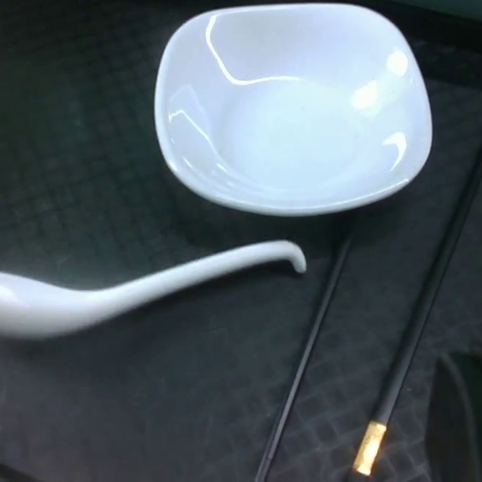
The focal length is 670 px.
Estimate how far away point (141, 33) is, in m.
0.39
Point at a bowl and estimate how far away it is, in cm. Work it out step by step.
Position in the image: (293, 107)
Endpoints: (155, 114), (428, 105)
Apparent size = sqrt((428 - 155)^2 + (114 - 105)^2) = 273 px
Physical size: about 13.1 cm
Distance from the camera = focal length * physical size / apparent size = 670 * 13.1 / 273 = 32.2 cm
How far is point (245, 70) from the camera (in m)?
0.36
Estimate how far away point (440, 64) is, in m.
0.38
